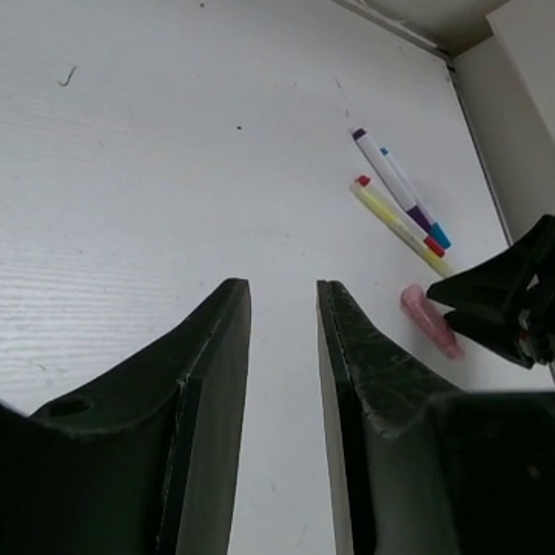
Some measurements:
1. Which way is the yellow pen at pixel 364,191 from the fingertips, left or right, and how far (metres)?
0.061 meters to the right
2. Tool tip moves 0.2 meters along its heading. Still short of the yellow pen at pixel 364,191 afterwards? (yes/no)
yes
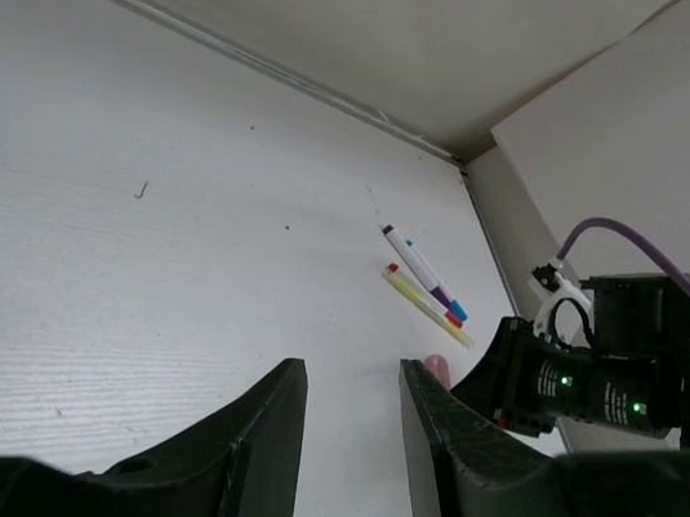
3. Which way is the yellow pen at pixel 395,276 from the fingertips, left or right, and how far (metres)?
0.033 meters to the right
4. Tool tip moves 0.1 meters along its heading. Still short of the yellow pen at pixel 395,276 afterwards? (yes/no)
yes
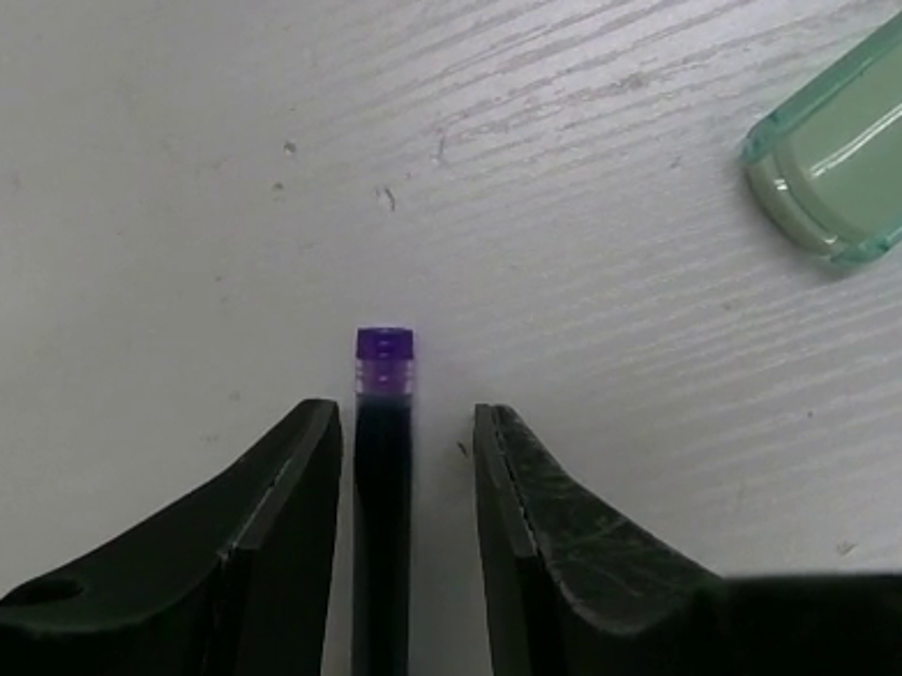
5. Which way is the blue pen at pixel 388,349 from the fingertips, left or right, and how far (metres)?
0.002 meters to the left
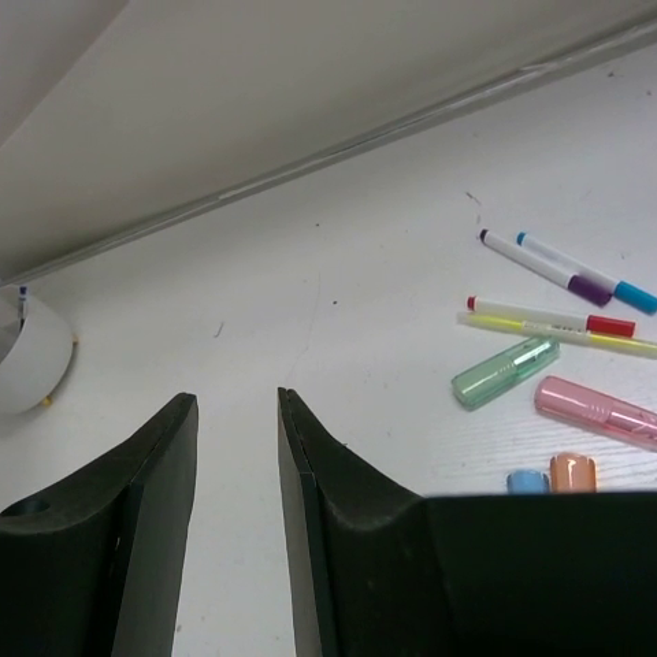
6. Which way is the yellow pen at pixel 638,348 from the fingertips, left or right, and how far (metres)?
0.282 meters to the right
